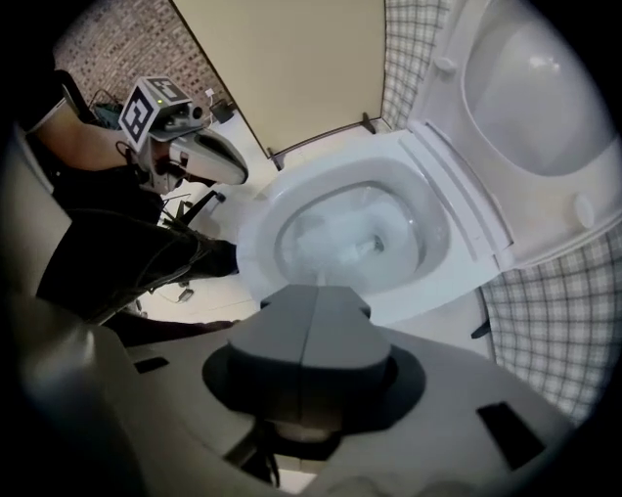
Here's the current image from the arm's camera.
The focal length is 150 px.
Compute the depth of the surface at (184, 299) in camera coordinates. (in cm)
It's 78.3 cm away.
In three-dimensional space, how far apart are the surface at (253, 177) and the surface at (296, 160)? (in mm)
About 316 mm, straight-line.
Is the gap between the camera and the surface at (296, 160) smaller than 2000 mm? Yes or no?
Yes.
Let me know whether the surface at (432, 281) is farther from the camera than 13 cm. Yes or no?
Yes.
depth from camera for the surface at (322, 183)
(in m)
I'd estimate 0.310 m.
